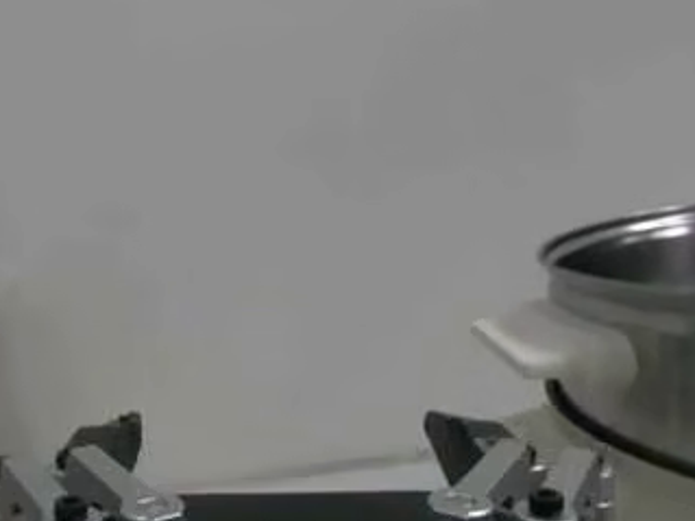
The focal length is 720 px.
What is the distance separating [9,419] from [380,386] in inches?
14.30

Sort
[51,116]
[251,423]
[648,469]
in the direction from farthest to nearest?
[251,423]
[51,116]
[648,469]

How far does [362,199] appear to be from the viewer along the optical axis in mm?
660

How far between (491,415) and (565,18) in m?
0.357

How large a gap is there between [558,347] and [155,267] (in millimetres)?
435

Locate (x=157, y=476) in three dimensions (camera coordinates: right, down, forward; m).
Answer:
(-0.187, 0.212, 0.685)

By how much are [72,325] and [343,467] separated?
291mm

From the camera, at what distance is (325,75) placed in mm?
643

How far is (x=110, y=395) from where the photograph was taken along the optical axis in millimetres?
671

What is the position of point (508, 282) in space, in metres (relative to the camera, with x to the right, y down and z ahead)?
(0.142, 0.020, 0.677)

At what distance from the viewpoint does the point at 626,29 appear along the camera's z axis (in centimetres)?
65.2

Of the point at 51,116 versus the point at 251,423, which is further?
the point at 251,423

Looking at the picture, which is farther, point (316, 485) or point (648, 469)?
point (316, 485)

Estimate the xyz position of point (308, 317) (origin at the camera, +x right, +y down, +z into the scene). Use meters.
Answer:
(-0.039, 0.053, 0.672)

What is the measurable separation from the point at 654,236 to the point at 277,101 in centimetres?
33.2

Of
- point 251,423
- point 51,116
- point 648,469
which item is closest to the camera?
point 648,469

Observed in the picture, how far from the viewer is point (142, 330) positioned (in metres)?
0.665

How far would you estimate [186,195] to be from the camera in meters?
0.651

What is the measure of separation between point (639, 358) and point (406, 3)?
1.422ft

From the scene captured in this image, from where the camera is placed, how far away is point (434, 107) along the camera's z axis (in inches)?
25.68

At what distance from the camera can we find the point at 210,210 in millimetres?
654

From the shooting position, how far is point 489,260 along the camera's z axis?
673mm
